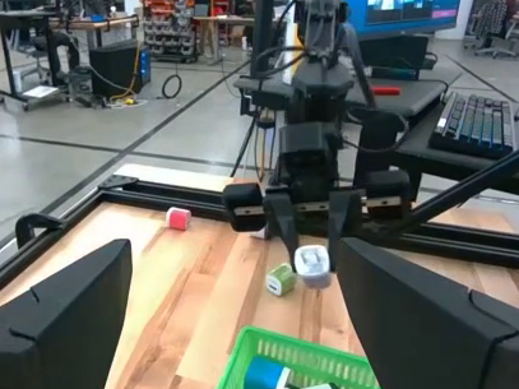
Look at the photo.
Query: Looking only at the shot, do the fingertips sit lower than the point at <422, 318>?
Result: No.
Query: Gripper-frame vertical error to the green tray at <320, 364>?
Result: It's 24.8 centimeters down in the gripper's frame.
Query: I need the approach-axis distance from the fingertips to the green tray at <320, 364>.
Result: 21.8 centimeters in the pointing direction.
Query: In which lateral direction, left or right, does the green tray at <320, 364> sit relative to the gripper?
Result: Going by the photo, right.
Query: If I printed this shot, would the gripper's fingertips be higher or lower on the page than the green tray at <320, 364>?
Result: The gripper's fingertips are higher in the shot.
